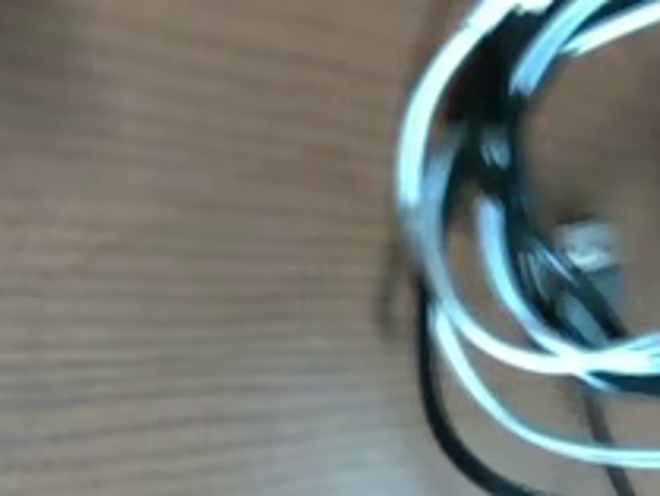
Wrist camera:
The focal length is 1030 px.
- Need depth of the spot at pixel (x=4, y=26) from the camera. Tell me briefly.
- About 13.3 centimeters from the camera.
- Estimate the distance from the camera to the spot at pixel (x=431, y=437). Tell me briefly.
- Maybe 24.4 centimeters.
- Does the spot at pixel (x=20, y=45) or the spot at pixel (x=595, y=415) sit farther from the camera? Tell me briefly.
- The spot at pixel (x=595, y=415) is further.
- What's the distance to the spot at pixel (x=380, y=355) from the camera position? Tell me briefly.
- Roughly 21.7 centimeters from the viewpoint.
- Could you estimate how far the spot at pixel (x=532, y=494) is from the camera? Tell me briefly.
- Somewhere near 29.6 centimeters.
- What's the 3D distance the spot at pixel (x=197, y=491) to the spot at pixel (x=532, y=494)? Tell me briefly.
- Around 14.0 centimeters.
